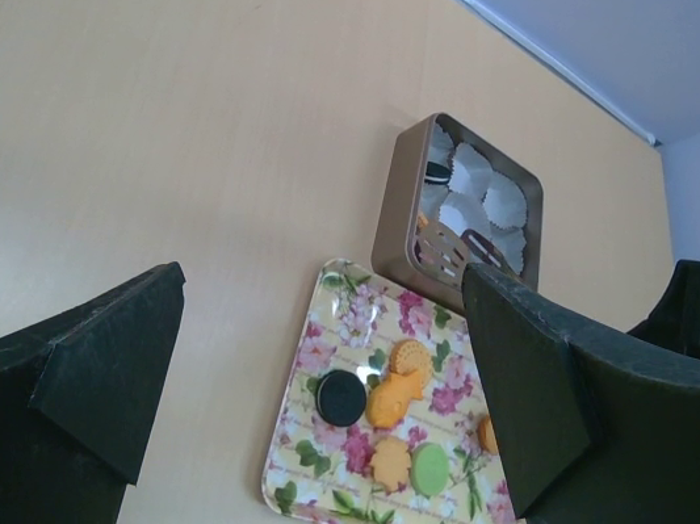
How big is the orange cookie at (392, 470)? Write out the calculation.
True span ≈ 4.4 cm
Endpoints: (385, 439), (397, 490)
Span in pixels = √((397 - 385)² + (490 - 439)²) = 52 px
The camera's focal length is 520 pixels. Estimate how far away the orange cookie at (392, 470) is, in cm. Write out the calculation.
Distance = focal length × true span / span in pixels = 520 × 4.4 / 52 = 44.0 cm
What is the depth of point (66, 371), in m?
0.088
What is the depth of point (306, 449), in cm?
41.8
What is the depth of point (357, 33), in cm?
58.4
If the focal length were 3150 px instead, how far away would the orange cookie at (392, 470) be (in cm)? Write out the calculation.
Distance = focal length × true span / span in pixels = 3150 × 4.4 / 52 = 266.5 cm
